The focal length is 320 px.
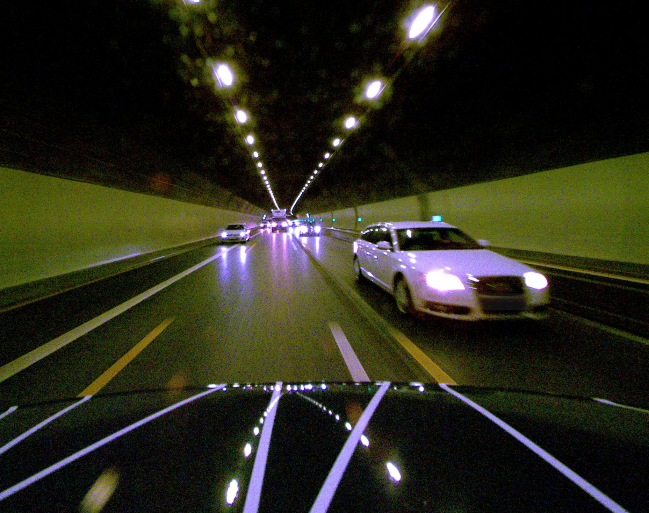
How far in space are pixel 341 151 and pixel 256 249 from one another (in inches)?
525

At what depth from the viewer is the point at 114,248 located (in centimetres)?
1196

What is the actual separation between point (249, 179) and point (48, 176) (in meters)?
28.1

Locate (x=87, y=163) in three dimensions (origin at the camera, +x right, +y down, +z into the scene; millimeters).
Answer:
(-7875, -3038, 9333)

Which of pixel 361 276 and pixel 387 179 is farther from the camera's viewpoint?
pixel 387 179

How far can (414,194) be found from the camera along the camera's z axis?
23627mm

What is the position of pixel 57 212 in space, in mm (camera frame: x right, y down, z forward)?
(-8328, -1338, 8768)

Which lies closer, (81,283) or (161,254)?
(81,283)

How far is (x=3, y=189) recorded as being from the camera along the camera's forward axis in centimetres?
672

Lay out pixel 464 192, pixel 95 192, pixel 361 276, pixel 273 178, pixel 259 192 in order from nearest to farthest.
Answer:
pixel 361 276
pixel 95 192
pixel 464 192
pixel 273 178
pixel 259 192

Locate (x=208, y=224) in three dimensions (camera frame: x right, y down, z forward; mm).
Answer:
(-11049, -2944, 28614)

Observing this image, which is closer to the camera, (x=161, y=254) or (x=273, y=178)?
(x=161, y=254)

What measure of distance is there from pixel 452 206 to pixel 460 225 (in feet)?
4.40

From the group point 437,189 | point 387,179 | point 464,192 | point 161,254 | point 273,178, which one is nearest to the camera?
point 161,254

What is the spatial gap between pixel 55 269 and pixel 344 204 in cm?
4181

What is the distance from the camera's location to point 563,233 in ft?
40.1

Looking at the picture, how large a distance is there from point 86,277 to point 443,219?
18597mm

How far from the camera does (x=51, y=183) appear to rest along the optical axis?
8206 mm

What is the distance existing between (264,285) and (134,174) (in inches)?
357

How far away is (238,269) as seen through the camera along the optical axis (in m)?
10.8

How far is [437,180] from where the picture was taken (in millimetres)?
19744

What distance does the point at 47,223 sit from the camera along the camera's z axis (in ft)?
27.6

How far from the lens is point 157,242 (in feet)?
54.3
